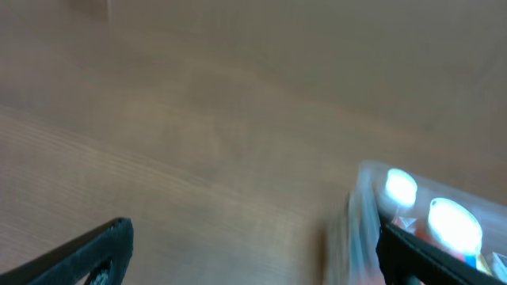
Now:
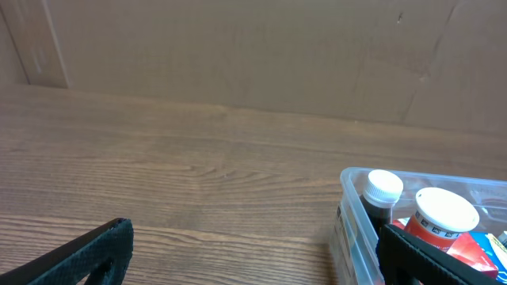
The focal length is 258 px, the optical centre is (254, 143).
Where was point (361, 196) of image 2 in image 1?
[374, 189]
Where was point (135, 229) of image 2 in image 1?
[160, 170]
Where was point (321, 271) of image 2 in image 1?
[317, 245]
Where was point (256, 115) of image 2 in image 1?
[284, 88]
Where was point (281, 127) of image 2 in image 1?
[306, 106]
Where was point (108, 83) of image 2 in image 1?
[147, 23]
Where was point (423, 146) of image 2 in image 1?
[438, 156]
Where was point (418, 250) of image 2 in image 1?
on the gripper
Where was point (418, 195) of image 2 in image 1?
[432, 203]
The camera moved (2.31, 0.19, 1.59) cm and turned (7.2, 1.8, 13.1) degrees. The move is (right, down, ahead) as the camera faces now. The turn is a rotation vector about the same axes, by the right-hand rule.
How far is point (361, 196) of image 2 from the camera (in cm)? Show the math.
Same point in image 1: (374, 189)
Lens distortion: small
Without the rotation = (374, 189) rotated by (-7.2, -1.8, -13.1) degrees = (378, 194)
Disparity in x = 378 - 361 = 17 px
Pixels from centre = 378 - 254 = 124 px
Depth = (focal length * move right - pixels from centre * move ahead) / disparity = (258 * 2.31 - 124 * 1.59) / 17 = (595.98 - 197.16) / 17 = 398.82 / 17 = 23.5 cm
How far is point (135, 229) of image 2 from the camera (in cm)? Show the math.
Same point in image 1: (160, 170)
Lens distortion: small
Without the rotation = (160, 170) rotated by (-7.2, -1.8, -13.1) degrees = (161, 226)
Disparity in x = 161 - 135 = 26 px
Pixels from centre = 161 - 254 = -93 px
Depth = (focal length * move right - pixels from centre * move ahead) / disparity = (258 * 2.31 - (-93) * 1.59) / 26 = (595.98 - (-147.87)) / 26 = 743.85 / 26 = 28.6 cm
